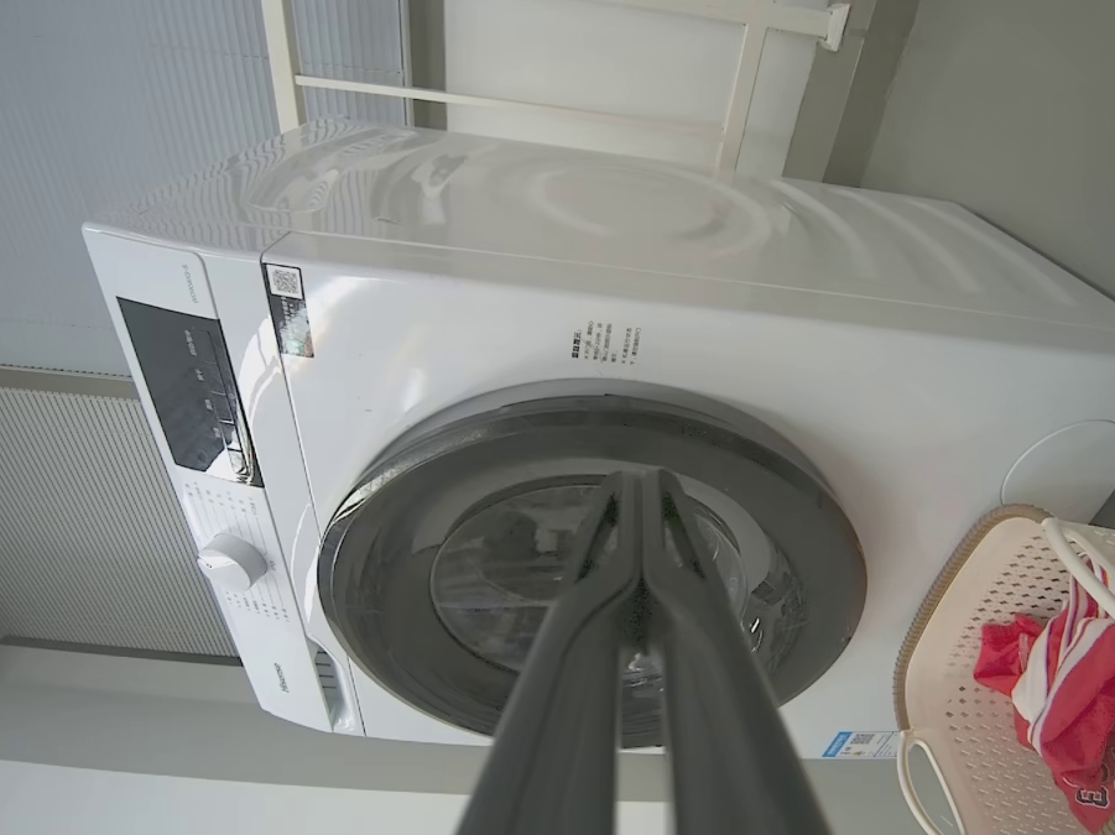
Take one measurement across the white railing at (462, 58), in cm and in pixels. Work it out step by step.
Actual span: about 85.4 cm
Edges: (270, 58), (760, 58)
Span in the image = 760 - 270 = 490 px
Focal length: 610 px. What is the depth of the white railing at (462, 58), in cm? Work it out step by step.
Depth = focal length * actual span / span in the image = 610 * 85.4 / 490 = 106.3 cm
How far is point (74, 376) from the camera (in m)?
1.502
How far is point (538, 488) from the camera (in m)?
0.489
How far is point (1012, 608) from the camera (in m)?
0.561
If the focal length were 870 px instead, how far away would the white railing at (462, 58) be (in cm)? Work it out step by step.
Depth = focal length * actual span / span in the image = 870 * 85.4 / 490 = 151.6 cm
